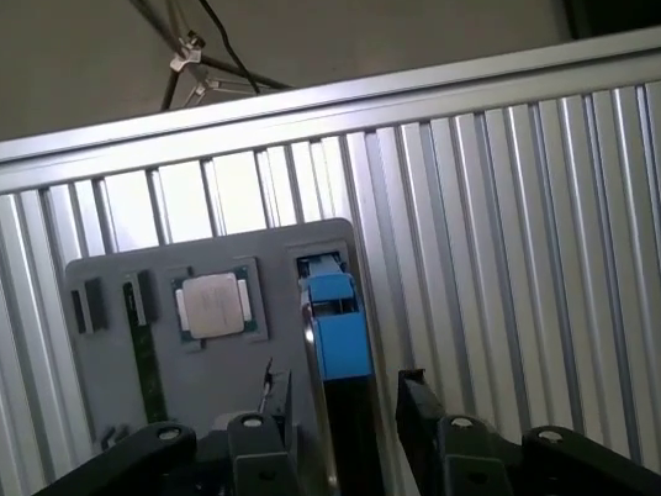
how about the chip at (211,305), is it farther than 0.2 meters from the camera yes
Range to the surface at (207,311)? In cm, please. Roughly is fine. 33 centimeters
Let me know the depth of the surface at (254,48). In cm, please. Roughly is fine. 109 centimeters
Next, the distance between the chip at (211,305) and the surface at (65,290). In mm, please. 97 millimeters
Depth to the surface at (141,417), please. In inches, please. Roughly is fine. 14 inches
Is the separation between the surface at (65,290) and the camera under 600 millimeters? yes
